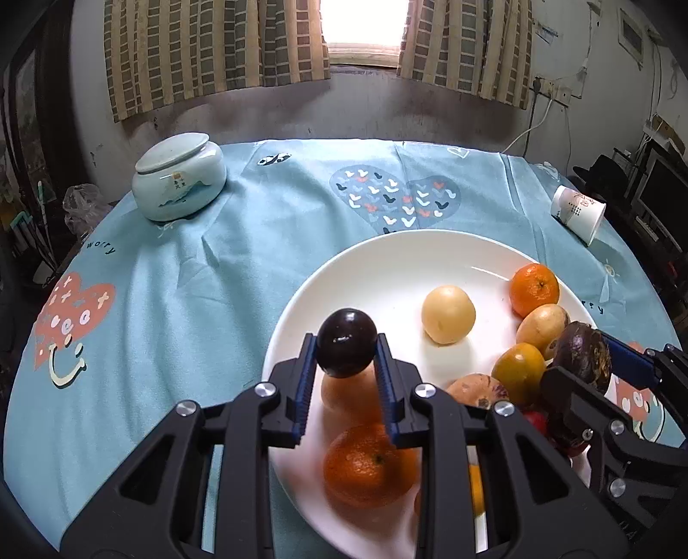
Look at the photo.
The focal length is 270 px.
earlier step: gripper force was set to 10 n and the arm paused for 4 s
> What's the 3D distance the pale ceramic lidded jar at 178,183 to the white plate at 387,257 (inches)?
approx. 9.6 in
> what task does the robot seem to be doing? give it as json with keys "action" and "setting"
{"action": "picking up or placing a round item", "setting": "table with a cloth on it"}
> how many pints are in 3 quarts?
6 pints
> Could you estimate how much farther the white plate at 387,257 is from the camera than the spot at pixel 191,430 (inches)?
approx. 6.1 in
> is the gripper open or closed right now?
it's partly closed, with its jaws around a dark round object.
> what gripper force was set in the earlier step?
10 n
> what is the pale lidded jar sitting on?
the blue tablecloth
